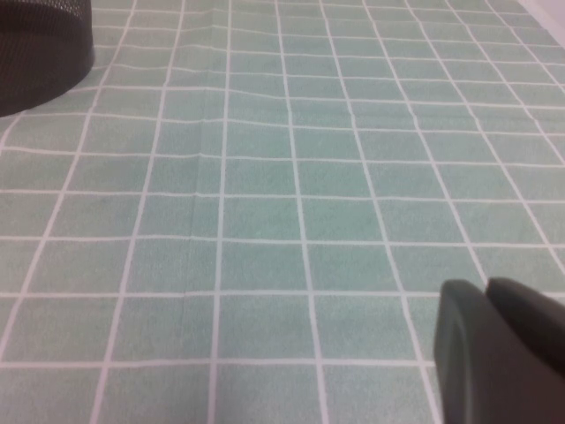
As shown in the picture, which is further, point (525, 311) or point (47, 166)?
point (47, 166)

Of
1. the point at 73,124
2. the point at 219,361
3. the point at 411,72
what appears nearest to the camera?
the point at 219,361

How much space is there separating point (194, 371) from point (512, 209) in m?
0.272

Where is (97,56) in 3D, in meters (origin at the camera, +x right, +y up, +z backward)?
(-0.188, 0.172, -0.556)

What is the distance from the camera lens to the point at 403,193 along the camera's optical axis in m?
0.413

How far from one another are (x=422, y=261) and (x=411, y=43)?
38.4 centimetres

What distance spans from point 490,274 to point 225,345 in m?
0.182

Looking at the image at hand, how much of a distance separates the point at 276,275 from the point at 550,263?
0.188 m

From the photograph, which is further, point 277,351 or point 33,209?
point 33,209

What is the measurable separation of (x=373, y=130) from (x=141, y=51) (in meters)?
0.266

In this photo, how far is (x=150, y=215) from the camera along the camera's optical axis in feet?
1.211

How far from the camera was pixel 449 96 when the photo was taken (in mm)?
548

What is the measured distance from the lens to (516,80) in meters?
0.593

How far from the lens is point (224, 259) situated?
341mm

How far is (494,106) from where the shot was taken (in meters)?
0.540

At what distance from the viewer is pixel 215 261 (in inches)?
13.31

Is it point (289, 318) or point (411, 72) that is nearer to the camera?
point (289, 318)

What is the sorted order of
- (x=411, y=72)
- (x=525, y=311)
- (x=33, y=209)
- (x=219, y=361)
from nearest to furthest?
1. (x=525, y=311)
2. (x=219, y=361)
3. (x=33, y=209)
4. (x=411, y=72)

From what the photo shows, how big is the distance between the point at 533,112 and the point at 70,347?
47.5cm

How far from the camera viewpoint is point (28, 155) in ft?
1.342

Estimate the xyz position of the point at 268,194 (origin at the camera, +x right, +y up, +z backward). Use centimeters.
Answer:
(-0.9, 2.2, -39.9)

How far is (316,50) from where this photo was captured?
0.608 m

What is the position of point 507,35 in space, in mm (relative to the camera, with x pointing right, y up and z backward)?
(291, 241, -693)
